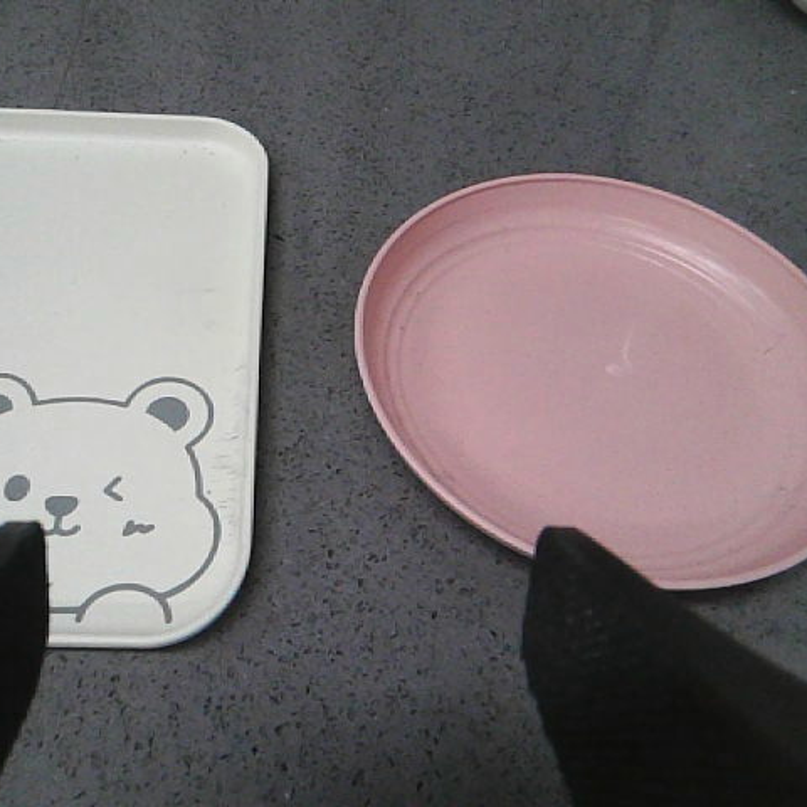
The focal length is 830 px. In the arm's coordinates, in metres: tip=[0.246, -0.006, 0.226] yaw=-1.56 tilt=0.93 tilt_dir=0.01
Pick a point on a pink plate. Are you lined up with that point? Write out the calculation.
Pink plate: pixel (592, 357)
Spot straight below the gripper: (276, 759)
Offset right in the image ~ 0.130 m
Offset up in the image ~ 0.157 m
Image right, in the arm's axes = (cos(yaw), sin(yaw)) = (cos(-1.56), sin(-1.56)) = (0.011, -1.000)
Image up, in the arm's axes = (-sin(yaw), cos(yaw)) = (1.000, 0.011)
Move = offset right * image right + offset up * image up = 0.130 * (0.011, -1.000) + 0.157 * (1.000, 0.011) = (0.158, -0.128) m
New position = tip + move = (0.246, -0.006) + (0.158, -0.128) = (0.404, -0.134) m
Distance to move = sqrt(0.158**2 + (-0.128)**2) = 0.203 m
Lined up (within 0.02 m)? 0.203 >= 0.02, so no
